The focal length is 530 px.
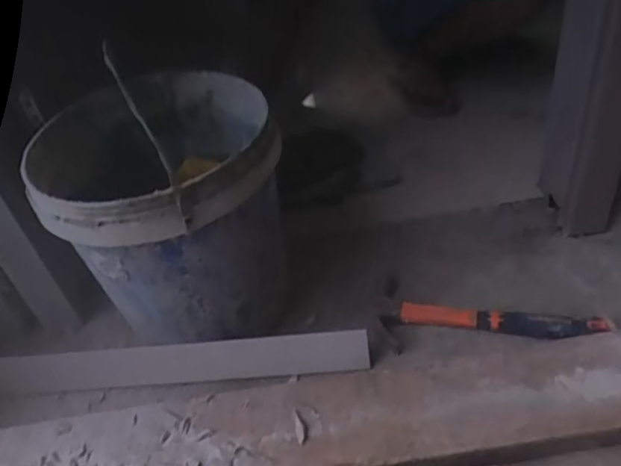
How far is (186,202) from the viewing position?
1.806 ft

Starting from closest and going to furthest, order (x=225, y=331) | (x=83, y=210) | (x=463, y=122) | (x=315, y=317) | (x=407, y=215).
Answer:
(x=83, y=210) → (x=225, y=331) → (x=315, y=317) → (x=407, y=215) → (x=463, y=122)

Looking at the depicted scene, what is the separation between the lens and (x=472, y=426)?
58.3 cm

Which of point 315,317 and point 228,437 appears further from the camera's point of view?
point 315,317

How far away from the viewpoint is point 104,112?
0.720 metres

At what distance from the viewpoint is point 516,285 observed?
0.808 metres

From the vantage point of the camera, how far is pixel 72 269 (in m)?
0.765

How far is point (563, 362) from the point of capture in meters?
0.637

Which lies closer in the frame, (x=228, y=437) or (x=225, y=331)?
(x=228, y=437)

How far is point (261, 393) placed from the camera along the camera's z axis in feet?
2.113

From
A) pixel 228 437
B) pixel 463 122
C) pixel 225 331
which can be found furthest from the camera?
pixel 463 122

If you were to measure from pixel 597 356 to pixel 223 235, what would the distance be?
18.27 inches

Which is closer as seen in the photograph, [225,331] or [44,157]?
[44,157]

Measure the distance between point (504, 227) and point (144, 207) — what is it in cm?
62.1

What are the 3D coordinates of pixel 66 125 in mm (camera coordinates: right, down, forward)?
(-312, -138, 681)

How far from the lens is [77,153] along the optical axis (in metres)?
0.692

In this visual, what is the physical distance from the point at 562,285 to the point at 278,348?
0.429m

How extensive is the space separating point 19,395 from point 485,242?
750mm

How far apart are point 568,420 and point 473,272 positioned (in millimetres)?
305

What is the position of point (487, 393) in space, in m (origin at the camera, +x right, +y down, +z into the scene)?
(0.202, 0.184, 0.610)

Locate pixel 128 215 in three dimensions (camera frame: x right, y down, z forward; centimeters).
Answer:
(-18.6, -1.8, 54.3)

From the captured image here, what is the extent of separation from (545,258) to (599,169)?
0.771 ft

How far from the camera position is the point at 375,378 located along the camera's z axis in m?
0.643
